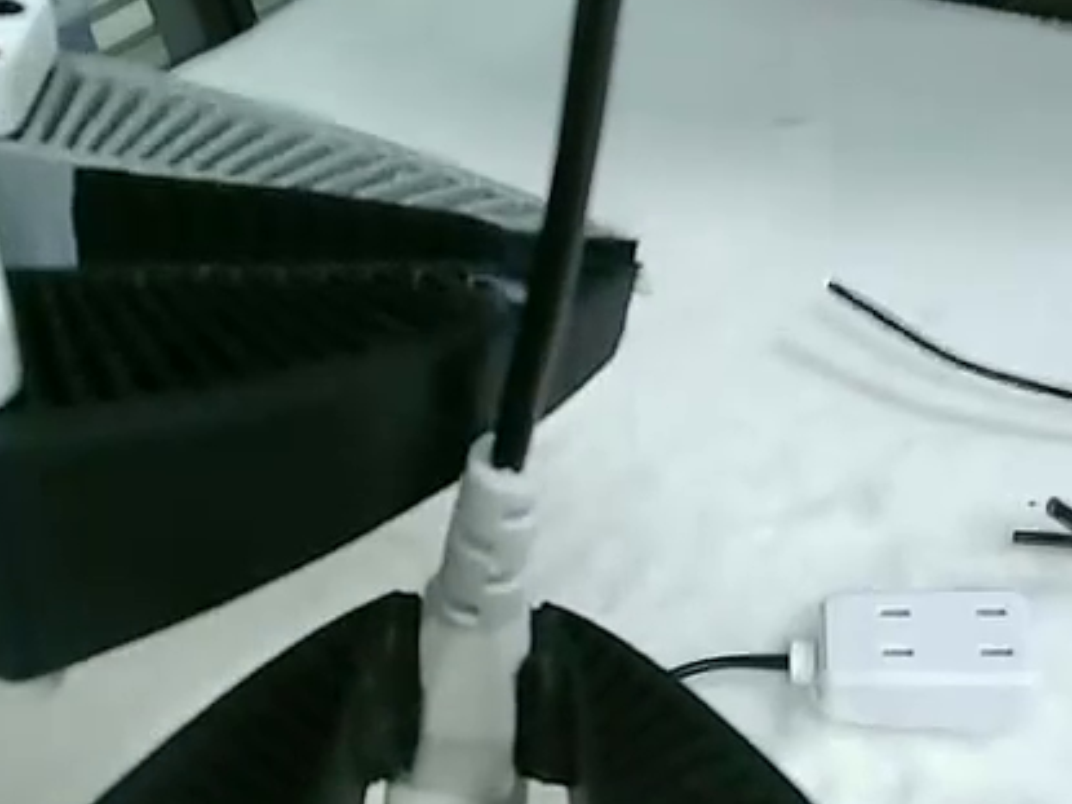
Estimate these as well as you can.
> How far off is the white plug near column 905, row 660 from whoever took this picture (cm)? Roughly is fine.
29 cm
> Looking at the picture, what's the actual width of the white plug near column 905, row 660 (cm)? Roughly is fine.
3 cm
